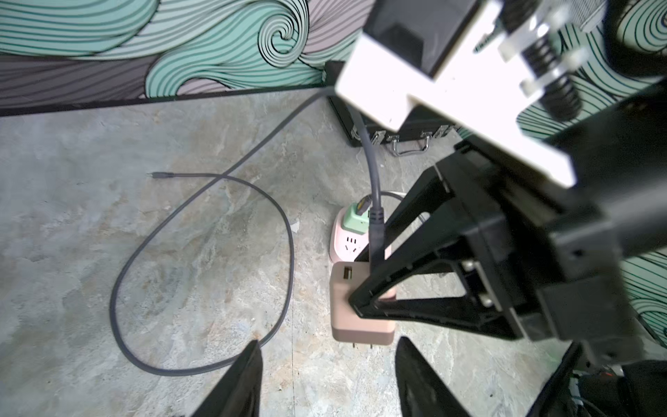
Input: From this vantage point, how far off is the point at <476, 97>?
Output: Estimated at 0.086 meters.
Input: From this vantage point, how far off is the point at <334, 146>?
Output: Estimated at 0.509 meters.
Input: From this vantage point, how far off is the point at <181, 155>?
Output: Estimated at 0.400 meters.
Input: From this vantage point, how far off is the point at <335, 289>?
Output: Estimated at 0.144 meters.
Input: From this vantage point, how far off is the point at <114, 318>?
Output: Estimated at 0.276 meters.
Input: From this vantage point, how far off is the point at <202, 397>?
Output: Estimated at 0.263 meters.
